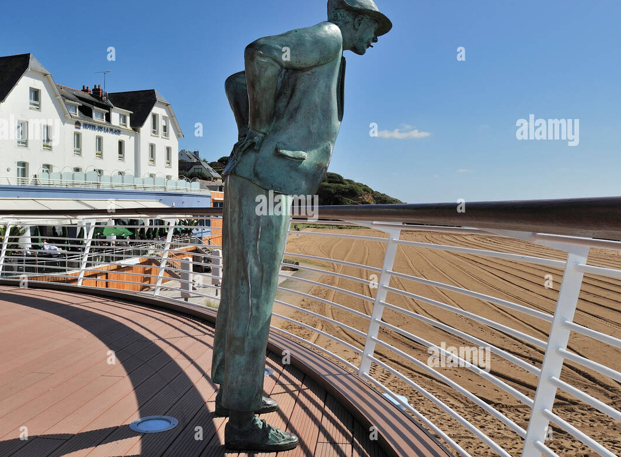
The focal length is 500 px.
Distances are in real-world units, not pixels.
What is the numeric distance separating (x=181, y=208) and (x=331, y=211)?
5.63 ft

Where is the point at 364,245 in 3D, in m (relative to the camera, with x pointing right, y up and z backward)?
(3.89, -1.22, -36.00)

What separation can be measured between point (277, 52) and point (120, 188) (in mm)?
27951

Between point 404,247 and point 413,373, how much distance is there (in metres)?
22.2

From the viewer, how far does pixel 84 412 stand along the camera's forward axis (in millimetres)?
2019

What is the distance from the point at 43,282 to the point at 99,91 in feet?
116

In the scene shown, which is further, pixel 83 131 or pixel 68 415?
pixel 83 131

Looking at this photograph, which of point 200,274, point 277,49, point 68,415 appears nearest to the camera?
point 277,49

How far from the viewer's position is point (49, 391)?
7.46ft

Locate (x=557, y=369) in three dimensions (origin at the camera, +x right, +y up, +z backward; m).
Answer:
(0.66, -0.38, -1.35)

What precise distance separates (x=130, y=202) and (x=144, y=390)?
26.2 m

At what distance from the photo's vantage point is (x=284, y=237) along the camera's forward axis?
5.60ft

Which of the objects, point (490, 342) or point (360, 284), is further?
point (360, 284)

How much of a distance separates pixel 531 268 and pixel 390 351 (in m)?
12.7

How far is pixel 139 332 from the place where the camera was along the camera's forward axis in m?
3.35

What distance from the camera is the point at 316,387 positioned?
242cm

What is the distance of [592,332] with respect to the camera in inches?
52.7

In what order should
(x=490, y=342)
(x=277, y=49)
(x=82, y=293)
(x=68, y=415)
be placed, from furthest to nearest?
(x=490, y=342) > (x=82, y=293) > (x=68, y=415) > (x=277, y=49)

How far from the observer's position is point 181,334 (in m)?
3.36

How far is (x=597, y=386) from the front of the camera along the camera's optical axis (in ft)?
24.3

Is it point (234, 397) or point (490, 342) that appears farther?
point (490, 342)

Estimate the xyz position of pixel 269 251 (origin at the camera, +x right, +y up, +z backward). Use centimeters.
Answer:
(-14, -8, -167)

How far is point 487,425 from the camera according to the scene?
5665 millimetres
